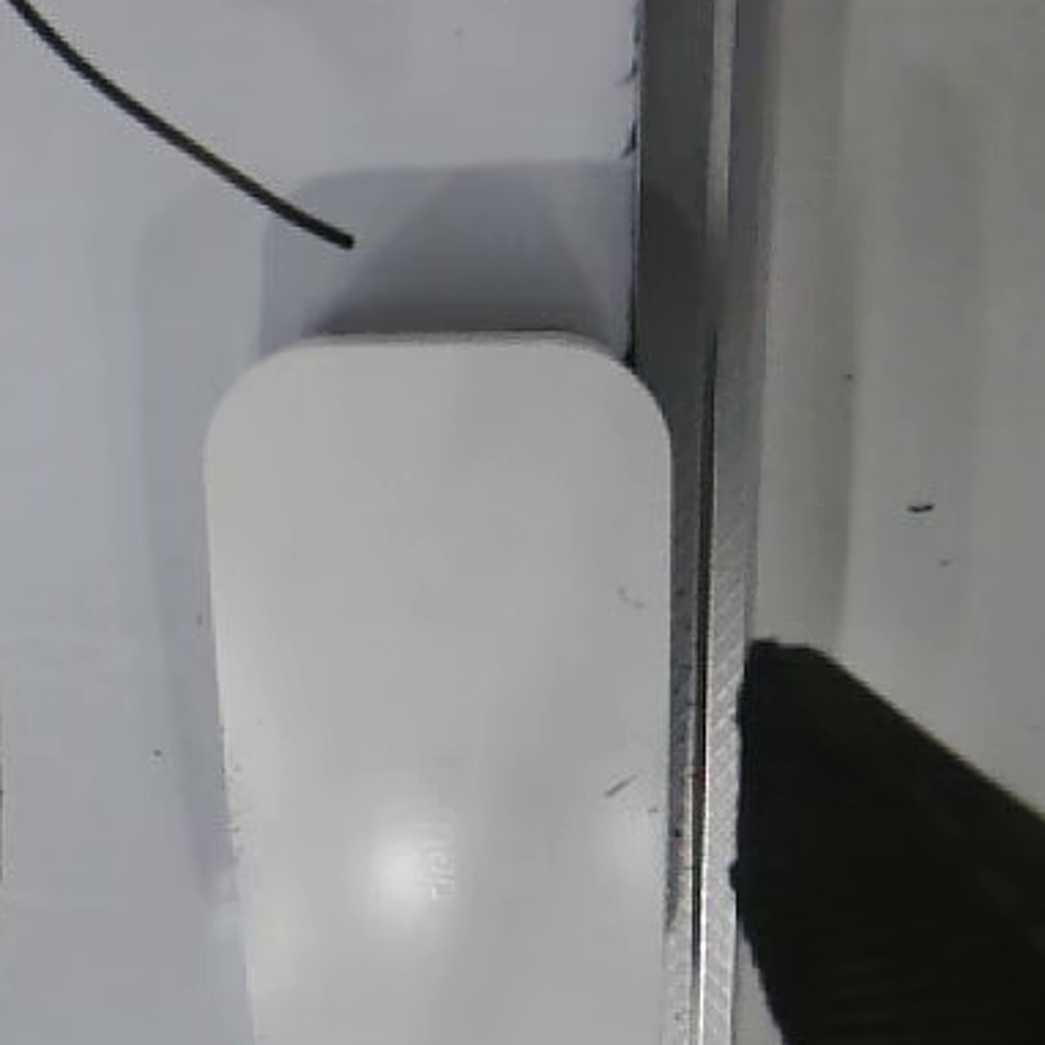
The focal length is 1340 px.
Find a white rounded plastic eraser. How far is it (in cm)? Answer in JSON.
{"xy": [441, 512], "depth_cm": 17.7}
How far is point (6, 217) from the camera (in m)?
0.199
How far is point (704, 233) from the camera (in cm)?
18.9
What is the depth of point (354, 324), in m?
0.198
